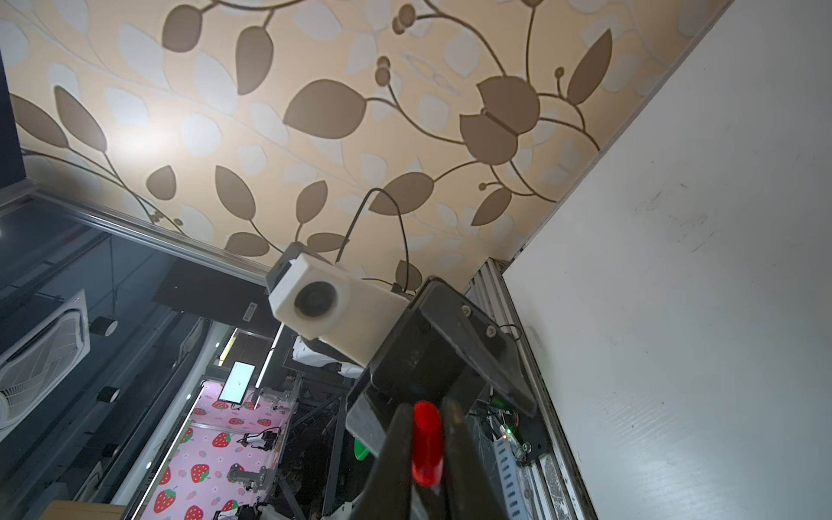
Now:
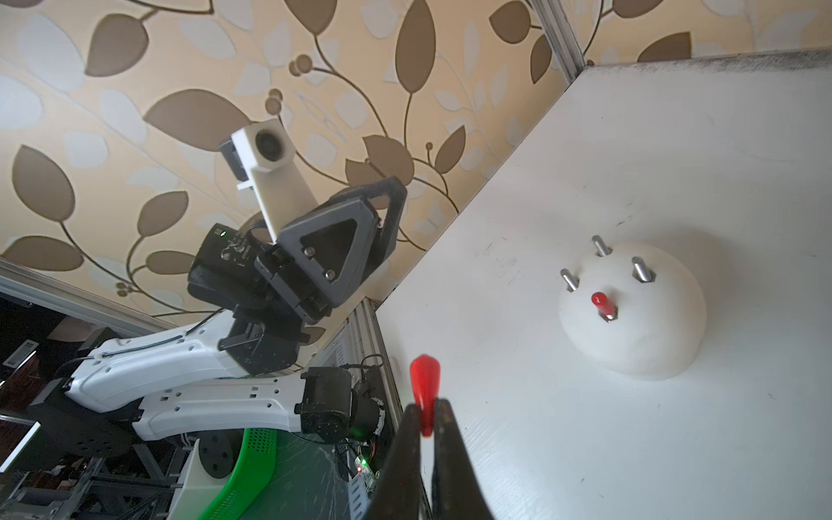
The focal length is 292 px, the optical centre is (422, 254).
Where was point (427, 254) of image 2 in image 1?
[559, 210]
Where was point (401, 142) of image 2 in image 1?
[522, 78]
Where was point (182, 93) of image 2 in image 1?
[306, 89]
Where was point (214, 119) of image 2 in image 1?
[335, 106]
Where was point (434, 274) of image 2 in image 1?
[573, 233]
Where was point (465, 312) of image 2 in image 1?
[622, 284]
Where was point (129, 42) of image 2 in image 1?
[260, 52]
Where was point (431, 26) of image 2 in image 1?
out of view
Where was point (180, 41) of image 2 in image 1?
[296, 36]
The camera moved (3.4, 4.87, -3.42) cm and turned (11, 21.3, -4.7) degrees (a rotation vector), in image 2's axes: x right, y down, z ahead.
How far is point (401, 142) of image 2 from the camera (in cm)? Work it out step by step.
Match in image 1: (522, 78)
Lens distortion: small, but non-square pixels can throw off triangulation
Depth by eye ≈ 64.1 cm
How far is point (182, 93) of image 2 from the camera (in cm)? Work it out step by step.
Match in image 1: (306, 89)
Lens distortion: small, but non-square pixels can throw off triangulation
Depth by eye ≈ 48.6 cm
